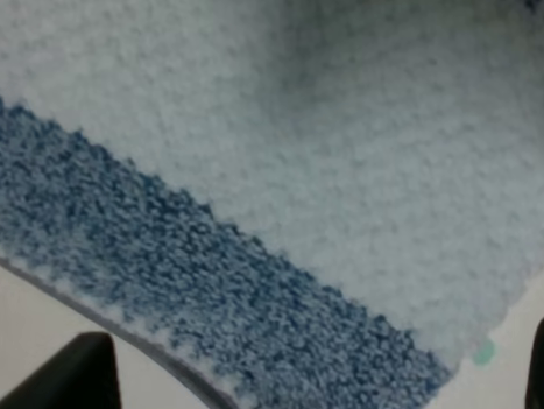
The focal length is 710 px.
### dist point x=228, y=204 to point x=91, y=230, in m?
The distance separating point x=228, y=204 and point x=91, y=230 is roughly 0.043 meters.

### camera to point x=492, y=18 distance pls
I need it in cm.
The z-distance from the camera to point x=492, y=18 is 16.9 centimeters.

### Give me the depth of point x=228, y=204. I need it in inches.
Measured from the camera, point x=228, y=204 is 8.0 inches away.

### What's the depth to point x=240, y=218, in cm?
The depth of point x=240, y=218 is 20.3 centimeters.

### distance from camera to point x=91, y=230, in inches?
From the lens, point x=91, y=230 is about 8.3 inches away.

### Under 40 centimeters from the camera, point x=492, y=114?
Yes

